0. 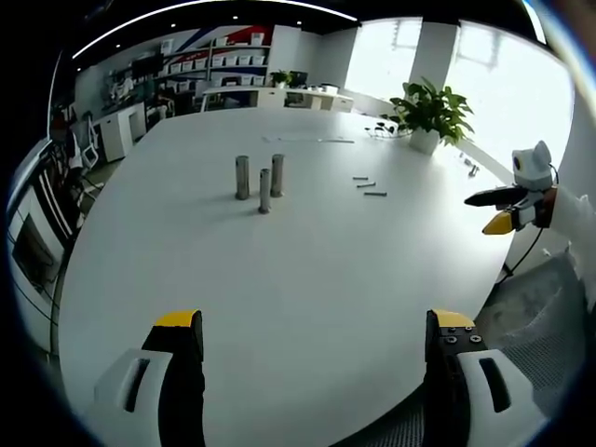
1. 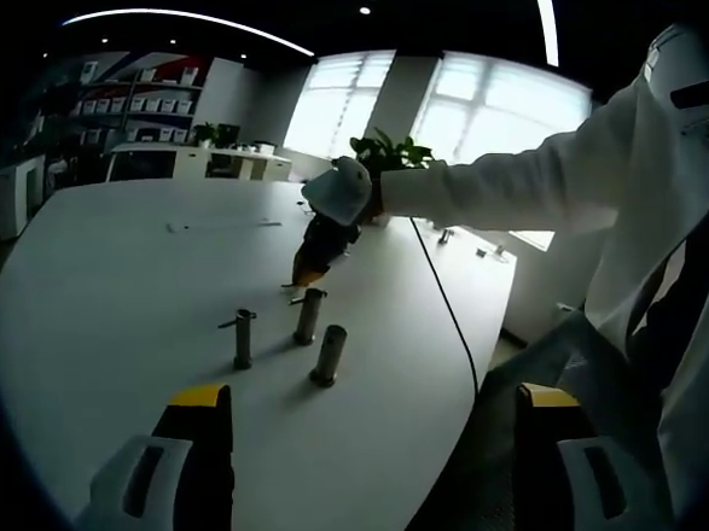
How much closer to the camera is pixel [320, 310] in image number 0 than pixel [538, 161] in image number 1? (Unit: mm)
52
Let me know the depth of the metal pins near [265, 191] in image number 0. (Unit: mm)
252
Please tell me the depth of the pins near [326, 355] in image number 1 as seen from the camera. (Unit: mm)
225
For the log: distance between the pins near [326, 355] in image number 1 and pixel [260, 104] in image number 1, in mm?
5824
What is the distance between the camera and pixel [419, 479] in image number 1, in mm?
156
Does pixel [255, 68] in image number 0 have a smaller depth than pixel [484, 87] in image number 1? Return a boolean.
false
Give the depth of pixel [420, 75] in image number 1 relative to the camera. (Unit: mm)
2318
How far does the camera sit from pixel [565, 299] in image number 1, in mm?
1717
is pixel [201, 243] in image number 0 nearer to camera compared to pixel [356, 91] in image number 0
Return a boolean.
true
